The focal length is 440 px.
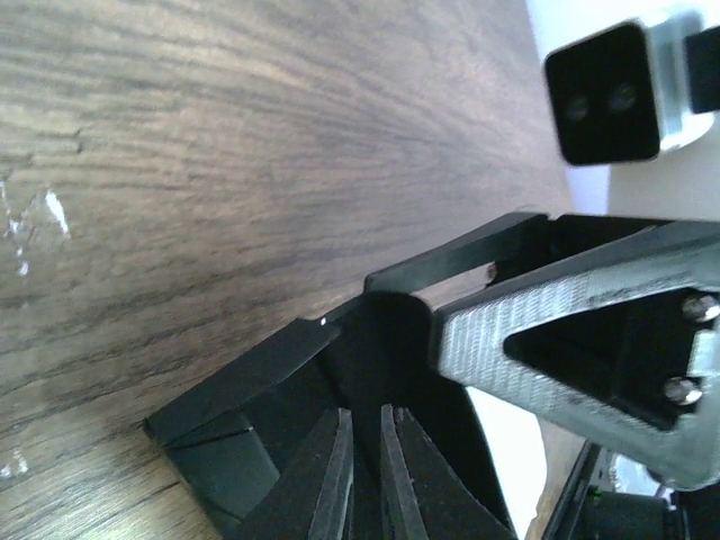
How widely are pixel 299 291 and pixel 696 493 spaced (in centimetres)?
37.0

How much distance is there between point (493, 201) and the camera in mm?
369

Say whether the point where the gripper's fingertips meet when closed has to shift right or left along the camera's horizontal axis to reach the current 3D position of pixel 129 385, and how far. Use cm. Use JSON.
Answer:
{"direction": "left", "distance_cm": 6.8}

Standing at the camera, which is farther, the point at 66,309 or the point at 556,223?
the point at 556,223

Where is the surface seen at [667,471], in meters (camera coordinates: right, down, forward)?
(0.077, 0.051, 0.111)

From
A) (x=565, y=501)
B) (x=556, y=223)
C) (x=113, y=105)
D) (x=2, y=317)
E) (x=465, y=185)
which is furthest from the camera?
(x=565, y=501)

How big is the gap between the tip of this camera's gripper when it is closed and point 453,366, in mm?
24

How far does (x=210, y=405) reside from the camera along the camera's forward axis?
111 millimetres

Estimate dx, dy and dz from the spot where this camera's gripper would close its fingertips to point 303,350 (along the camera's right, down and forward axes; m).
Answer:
(-0.017, -0.014, 0.022)

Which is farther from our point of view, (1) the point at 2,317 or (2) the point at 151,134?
(2) the point at 151,134

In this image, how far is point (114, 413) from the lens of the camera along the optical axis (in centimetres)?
12.0

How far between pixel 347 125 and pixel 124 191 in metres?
0.126

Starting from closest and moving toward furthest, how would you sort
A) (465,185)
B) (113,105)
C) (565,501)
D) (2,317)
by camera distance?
(2,317) < (113,105) < (465,185) < (565,501)

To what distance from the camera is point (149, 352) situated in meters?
0.131

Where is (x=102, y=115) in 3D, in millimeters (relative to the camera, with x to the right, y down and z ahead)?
(-79, -48, 132)

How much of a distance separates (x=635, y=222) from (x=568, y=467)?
34.7cm

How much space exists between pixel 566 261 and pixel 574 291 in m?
0.011

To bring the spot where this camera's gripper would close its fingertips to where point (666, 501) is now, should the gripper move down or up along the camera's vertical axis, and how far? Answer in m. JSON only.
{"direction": "down", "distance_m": 0.155}

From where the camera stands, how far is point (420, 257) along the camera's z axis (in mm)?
148

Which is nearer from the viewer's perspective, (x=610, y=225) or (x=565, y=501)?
(x=610, y=225)

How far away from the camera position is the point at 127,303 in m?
0.128

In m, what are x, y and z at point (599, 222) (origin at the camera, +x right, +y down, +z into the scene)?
(0.079, -0.017, 0.148)

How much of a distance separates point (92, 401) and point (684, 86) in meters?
0.187

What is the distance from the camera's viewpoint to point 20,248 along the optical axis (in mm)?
110

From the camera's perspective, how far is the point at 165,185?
14.4 centimetres

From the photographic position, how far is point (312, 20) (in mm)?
221

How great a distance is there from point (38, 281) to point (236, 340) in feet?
0.202
